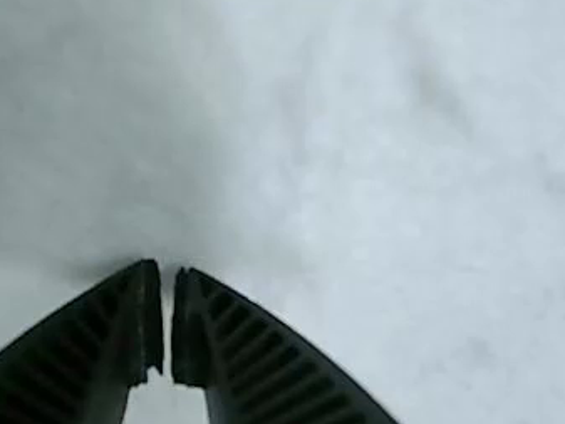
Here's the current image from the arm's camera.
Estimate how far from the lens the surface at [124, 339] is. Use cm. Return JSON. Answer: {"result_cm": 10.7}
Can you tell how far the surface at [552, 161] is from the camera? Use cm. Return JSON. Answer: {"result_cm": 11.6}
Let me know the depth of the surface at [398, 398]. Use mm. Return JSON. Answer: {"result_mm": 139}
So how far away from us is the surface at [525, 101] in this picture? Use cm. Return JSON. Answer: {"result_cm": 11.2}
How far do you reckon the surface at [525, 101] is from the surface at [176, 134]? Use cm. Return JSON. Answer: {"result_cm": 5.1}
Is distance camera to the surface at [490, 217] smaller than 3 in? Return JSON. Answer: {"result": false}
